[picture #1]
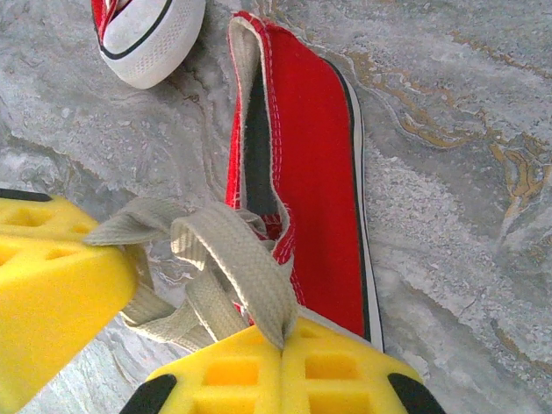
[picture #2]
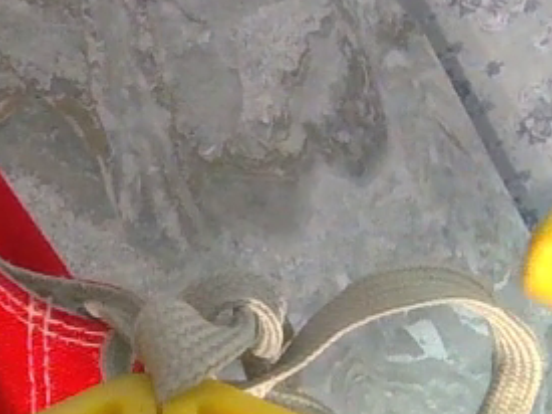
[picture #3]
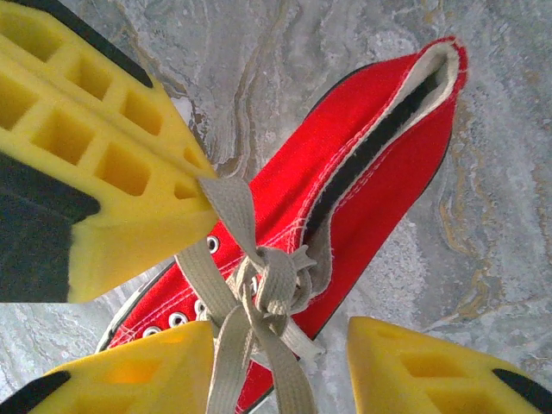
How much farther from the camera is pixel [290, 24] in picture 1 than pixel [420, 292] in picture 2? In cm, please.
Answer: 9.6 cm.
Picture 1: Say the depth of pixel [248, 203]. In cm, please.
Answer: 14.5 cm.
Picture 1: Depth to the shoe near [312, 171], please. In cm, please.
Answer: 15.6 cm.
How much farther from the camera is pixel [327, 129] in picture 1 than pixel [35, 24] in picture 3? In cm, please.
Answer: 9.1 cm.
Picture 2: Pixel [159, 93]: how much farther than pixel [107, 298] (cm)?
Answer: 15.0 cm.
